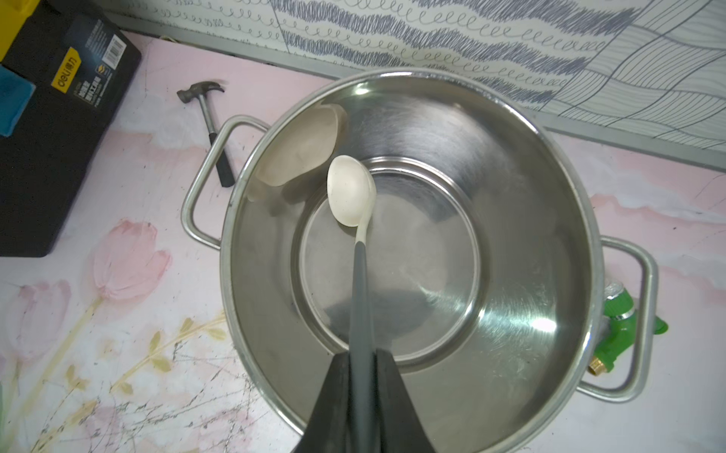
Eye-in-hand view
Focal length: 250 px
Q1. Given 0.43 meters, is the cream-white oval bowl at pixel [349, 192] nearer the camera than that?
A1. Yep.

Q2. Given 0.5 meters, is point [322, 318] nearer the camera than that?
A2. Yep.

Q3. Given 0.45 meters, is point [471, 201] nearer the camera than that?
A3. Yep.

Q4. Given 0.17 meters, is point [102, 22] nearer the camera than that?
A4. Nope.

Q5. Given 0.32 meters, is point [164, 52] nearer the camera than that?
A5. Nope.

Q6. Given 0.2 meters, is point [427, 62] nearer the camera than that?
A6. Nope.

